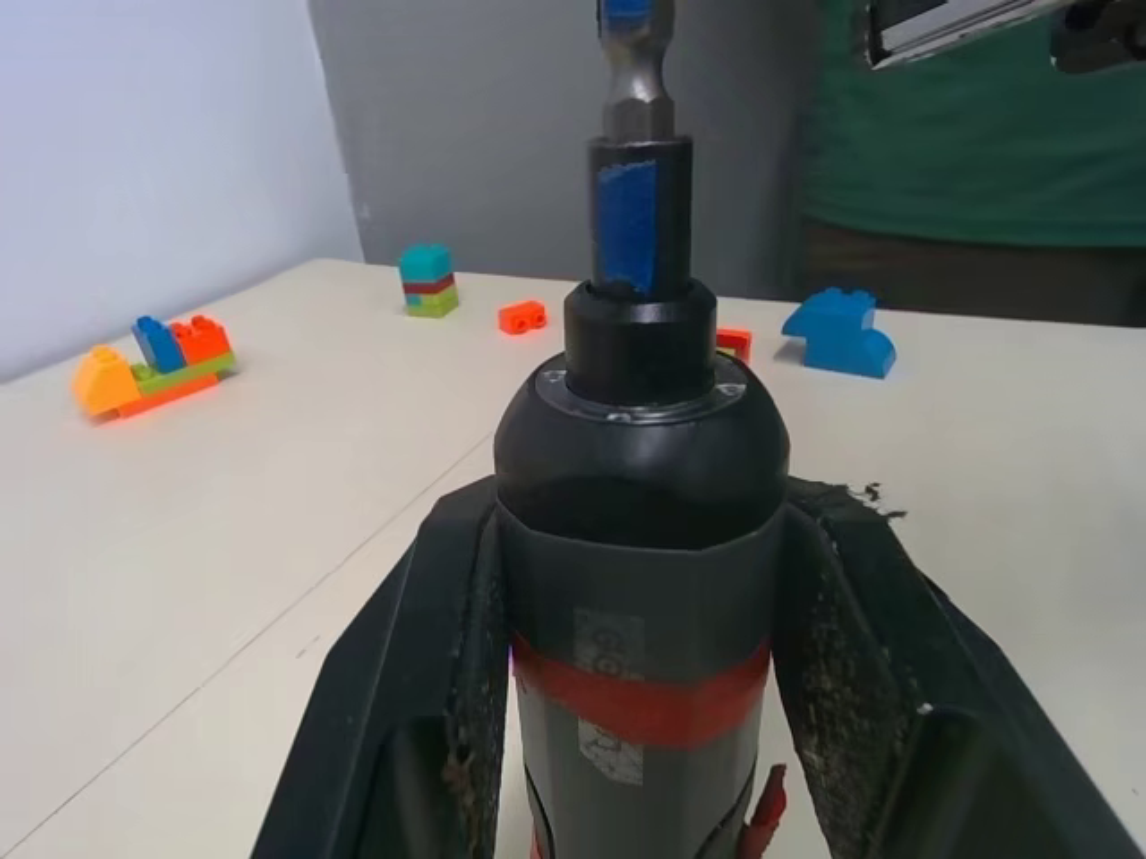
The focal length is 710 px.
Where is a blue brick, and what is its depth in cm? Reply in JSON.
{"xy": [423, 263], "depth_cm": 56.5}
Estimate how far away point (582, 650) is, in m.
0.08
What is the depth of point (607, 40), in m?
0.07
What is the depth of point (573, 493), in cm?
7.2
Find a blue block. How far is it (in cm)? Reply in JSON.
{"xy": [162, 349], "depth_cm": 47.3}
